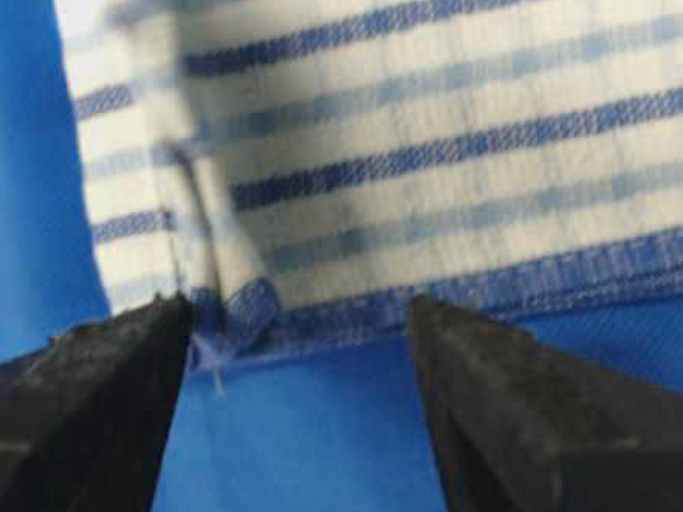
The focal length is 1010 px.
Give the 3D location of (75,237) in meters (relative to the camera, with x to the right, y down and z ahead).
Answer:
(-0.053, -0.004, 0.201)

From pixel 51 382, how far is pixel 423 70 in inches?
4.33

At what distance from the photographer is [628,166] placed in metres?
0.18

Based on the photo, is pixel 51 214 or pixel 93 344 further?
pixel 51 214

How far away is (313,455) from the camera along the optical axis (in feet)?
0.64

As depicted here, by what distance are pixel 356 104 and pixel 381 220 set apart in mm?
23

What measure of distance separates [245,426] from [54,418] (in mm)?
103

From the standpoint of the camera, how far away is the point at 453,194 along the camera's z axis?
0.626 ft

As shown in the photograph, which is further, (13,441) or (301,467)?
(301,467)

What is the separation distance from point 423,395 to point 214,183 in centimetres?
6.7

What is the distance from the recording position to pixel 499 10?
0.19m

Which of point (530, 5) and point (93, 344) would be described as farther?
point (530, 5)

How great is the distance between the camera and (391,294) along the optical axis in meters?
0.19

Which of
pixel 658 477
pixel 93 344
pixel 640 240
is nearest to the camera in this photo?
pixel 658 477

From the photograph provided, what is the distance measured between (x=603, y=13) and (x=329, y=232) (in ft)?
0.21

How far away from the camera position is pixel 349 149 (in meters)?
0.20

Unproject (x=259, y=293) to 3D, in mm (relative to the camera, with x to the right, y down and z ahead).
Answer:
(-15, 7, 187)

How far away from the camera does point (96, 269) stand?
199 millimetres

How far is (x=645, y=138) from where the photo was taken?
18.5 centimetres

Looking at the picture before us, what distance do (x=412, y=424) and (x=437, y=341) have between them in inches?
2.49

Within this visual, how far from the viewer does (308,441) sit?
197 mm

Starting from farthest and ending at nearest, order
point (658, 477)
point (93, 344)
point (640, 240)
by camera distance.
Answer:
point (640, 240), point (93, 344), point (658, 477)

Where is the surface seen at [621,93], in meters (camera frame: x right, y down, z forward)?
(0.051, -0.030, 0.187)
